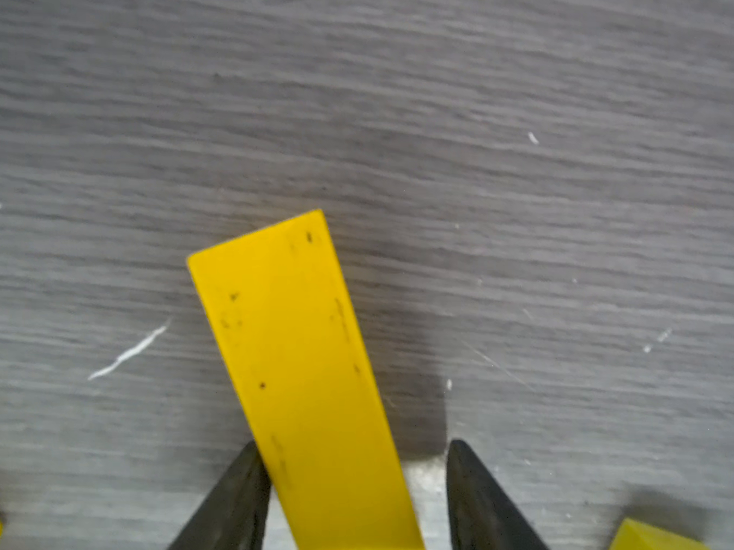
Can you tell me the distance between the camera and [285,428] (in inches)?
3.04

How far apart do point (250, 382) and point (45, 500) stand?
66 mm

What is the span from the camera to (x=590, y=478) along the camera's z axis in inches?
4.22

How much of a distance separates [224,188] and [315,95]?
0.03m

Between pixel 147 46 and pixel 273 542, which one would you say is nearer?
pixel 147 46

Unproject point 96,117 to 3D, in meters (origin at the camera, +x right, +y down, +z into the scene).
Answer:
(-0.059, -0.032, 0.075)

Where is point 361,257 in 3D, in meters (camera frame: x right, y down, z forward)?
(-0.002, -0.004, 0.088)

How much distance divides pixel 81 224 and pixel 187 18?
0.05 meters

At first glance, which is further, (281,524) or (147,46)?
(281,524)

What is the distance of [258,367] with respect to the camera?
0.07 metres

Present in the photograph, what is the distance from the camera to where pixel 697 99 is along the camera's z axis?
0.09 m

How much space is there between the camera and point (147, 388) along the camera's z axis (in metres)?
0.09

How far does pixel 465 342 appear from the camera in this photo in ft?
0.31

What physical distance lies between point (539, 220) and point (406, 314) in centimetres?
3.9

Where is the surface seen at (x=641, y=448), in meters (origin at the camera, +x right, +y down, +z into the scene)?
(0.076, 0.045, 0.107)

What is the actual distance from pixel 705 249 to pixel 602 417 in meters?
0.05

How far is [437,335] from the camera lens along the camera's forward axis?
0.09 m

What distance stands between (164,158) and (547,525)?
13.5 cm

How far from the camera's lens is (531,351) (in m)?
0.10

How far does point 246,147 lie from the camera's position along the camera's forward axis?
3.17 inches
